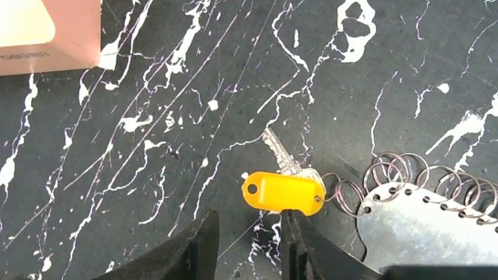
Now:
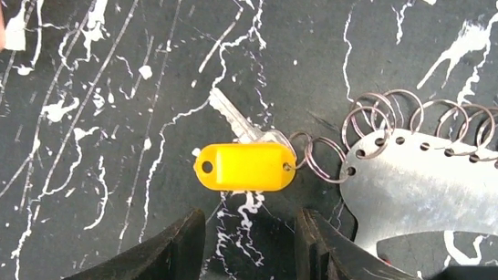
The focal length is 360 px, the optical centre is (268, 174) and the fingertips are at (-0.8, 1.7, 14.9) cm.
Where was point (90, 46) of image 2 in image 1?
[170, 77]
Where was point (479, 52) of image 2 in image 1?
[475, 134]
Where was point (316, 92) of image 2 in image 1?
[348, 144]
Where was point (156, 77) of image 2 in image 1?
[221, 110]
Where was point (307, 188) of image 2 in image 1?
[331, 217]
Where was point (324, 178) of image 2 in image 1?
[347, 212]
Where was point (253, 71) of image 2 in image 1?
[300, 119]
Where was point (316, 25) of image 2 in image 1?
[355, 93]
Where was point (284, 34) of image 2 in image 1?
[329, 95]
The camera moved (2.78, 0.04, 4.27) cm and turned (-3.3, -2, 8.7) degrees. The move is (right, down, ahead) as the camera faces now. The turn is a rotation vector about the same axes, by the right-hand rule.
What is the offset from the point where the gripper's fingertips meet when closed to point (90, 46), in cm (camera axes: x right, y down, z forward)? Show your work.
Match in image 1: (170, 77)
Lens distortion: small
Corrected for the turn = (170, 77) rotated by (3.3, 2, -8.7) degrees = (167, 71)
Parallax in x = 167 − 90 = 77 px
Pixels from centre = 167 − 268 = -101 px
Depth = (focal length × move right − pixels from centre × move ahead) / parallax = (360 × 2.78 − (-101) × 4.27) / 77 = (1000.8 − (-431.27)) / 77 = 1432.07 / 77 = 18.6 cm
Right of the camera = (x − centre x) × depth / focal length = (90 − 268) × 18.6 / 360 = -9.2 cm
Down from the camera = (y − centre y) × depth / focal length = (46 − 174) × 18.6 / 360 = -6.6 cm
Offset = (right, down, depth) − fingertips = (-9.2, -6.6, 18.6) − (-0.8, 1.7, 14.9) = (-8.4, -8.3, 3.7) cm
Would closing now pinch that exact spot? no
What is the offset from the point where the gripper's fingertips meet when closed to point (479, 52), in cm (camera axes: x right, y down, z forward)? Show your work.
Match in image 1: (475, 134)
Lens distortion: small
Corrected for the turn = (475, 134) rotated by (3.3, 2, -8.7) degrees = (484, 79)
Parallax in y = 79 − 52 = 27 px
Pixels from centre = 79 − 174 = -95 px
Depth = (focal length × move down − pixels from centre × move ahead) / parallax = (360 × 0.04 − (-95) × 4.27) / 27 = (14.4 − (-405.65)) / 27 = 420.05 / 27 = 15.6 cm
Right of the camera = (x − centre x) × depth / focal length = (479 − 268) × 15.6 / 360 = 9.1 cm
Down from the camera = (y − centre y) × depth / focal length = (52 − 174) × 15.6 / 360 = -5.3 cm
Offset = (right, down, depth) − fingertips = (9.1, -5.3, 15.6) − (-0.8, 1.7, 14.9) = (9.9, -7.0, 0.7) cm
Would closing now pinch that exact spot? no
